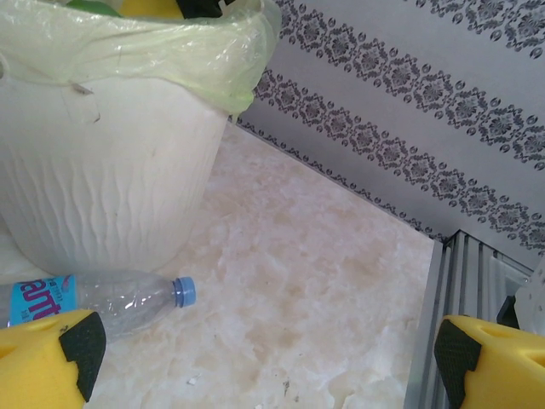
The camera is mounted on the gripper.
Is the gripper's horizontal pixel coordinate larger or smaller than the blue cap seen at (184, 285)'s, when x is measured from the right edge of the camera image? Answer in JSON.
Answer:
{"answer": "smaller"}
If the two vertical halves of the frame changed places, would the blue cap seen at (184, 285) be found to the right of the centre line? Answer in JSON.
Answer:
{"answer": "yes"}
